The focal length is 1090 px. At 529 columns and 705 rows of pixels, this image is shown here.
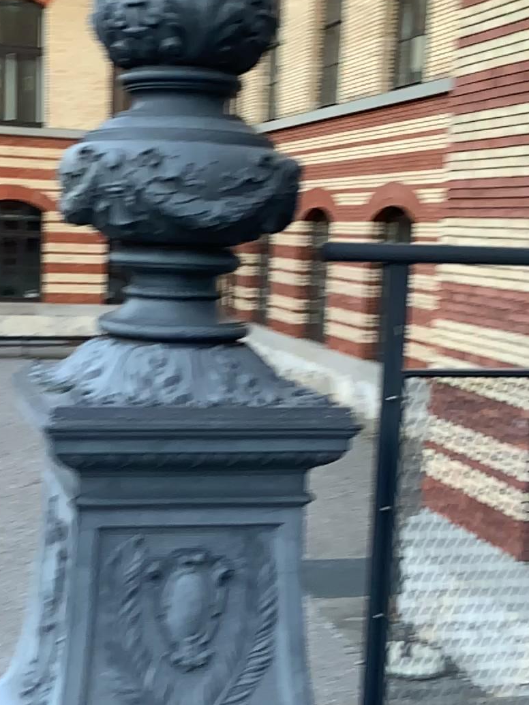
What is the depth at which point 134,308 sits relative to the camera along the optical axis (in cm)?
169

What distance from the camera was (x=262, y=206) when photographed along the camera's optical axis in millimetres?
1626

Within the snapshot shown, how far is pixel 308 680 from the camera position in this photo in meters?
1.94

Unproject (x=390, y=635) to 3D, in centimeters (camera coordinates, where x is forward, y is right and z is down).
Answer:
(195, 22, 50)

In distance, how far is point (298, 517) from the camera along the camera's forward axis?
1713 millimetres

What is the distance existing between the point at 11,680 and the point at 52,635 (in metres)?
0.13

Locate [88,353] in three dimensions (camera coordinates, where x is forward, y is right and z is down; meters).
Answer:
(1.63, -0.27, 0.00)

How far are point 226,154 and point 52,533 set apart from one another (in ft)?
2.05

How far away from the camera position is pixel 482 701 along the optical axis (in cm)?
202

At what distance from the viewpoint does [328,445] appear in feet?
5.33

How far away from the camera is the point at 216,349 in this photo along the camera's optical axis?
5.54 ft

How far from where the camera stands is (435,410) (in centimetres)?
192

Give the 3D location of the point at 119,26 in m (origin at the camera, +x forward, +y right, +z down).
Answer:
(1.61, -0.22, -0.48)

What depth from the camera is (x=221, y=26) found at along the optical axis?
5.12ft
